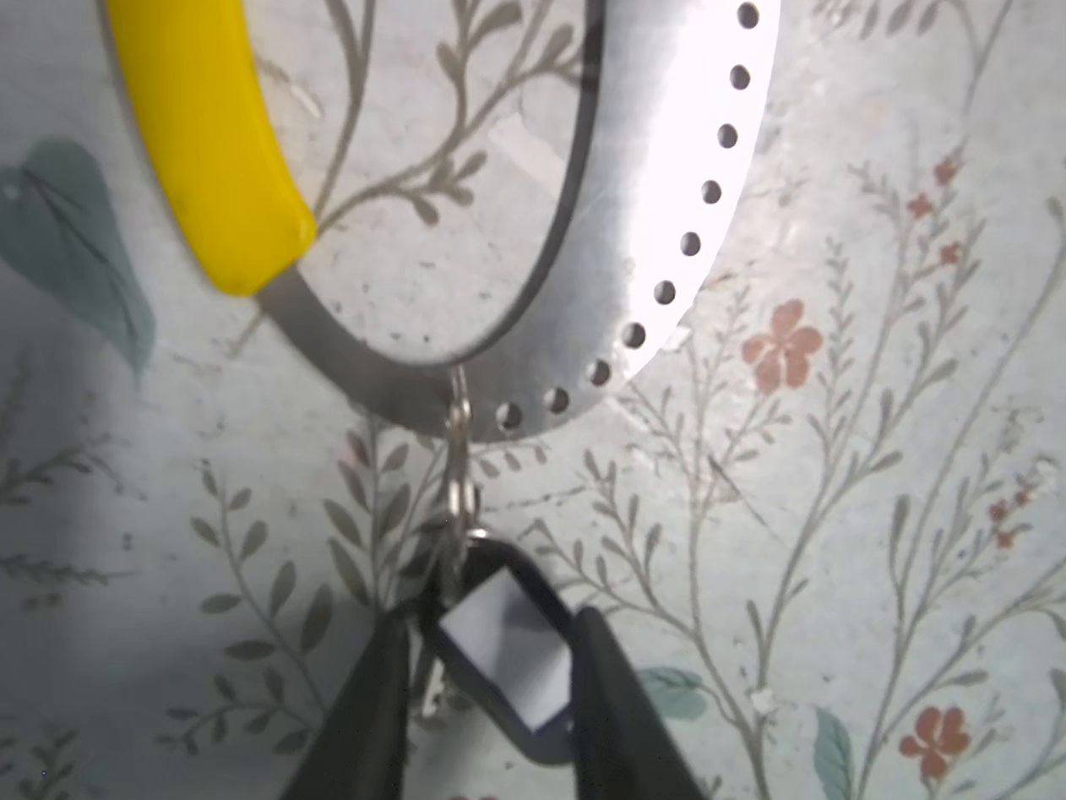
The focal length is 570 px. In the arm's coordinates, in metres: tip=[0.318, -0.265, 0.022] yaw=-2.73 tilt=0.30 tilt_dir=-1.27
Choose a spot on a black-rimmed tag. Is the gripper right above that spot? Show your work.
Black-rimmed tag: pixel (495, 638)
Going straight down, the gripper lands at: (481, 621)
Gap right in the picture ≈ 0.003 m
Gap up in the picture ≈ -0.003 m
Picture right, in the arm's axes = (cos(yaw), sin(yaw)) = (cos(-2.73), sin(-2.73)) = (-0.916, -0.400)
Picture up, in the arm's axes = (-sin(yaw), cos(yaw)) = (0.400, -0.916)
Move = gap right · picture right + gap up · picture up = 0.003 · (-0.916, -0.400) + (-0.003) · (0.400, -0.916) = (-0.004, 0.002) m
Target = tip + move = (0.318, -0.265) + (-0.004, 0.002) = (0.314, -0.263) m
Length of the move = √((-0.004)² + 0.002²) = 0.004 m
Lined up (within 0.02 m)? 0.004 < 0.02, so yes
